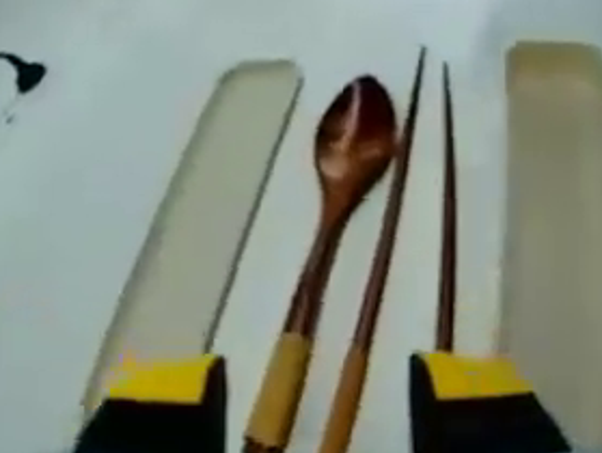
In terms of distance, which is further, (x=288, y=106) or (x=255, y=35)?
(x=255, y=35)

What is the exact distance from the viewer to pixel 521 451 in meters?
0.067

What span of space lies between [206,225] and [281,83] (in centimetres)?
10.0

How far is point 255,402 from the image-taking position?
170 millimetres

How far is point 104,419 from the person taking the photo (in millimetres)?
81

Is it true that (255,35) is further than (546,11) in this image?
Yes

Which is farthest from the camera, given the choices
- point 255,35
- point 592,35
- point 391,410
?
point 255,35

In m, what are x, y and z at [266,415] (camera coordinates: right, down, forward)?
(-0.014, 0.074, 0.165)

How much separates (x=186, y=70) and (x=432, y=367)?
0.273 meters

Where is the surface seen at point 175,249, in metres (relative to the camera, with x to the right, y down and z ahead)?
(-0.064, 0.013, 0.225)

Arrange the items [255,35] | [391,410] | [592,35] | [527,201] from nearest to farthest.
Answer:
1. [391,410]
2. [527,201]
3. [592,35]
4. [255,35]

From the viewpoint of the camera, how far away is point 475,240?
17.8cm

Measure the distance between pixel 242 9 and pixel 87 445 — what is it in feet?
1.067

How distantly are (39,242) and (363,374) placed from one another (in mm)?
222

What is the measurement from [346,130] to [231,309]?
9.9cm

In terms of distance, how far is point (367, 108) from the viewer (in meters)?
0.212

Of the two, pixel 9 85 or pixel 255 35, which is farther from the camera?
pixel 9 85

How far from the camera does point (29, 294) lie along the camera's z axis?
0.244 metres

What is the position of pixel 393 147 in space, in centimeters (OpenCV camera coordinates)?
(4.5, -3.7, 21.1)

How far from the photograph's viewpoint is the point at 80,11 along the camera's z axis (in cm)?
44.5

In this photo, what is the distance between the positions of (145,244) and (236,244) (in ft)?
0.175

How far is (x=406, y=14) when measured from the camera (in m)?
0.261

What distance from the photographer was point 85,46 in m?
0.385
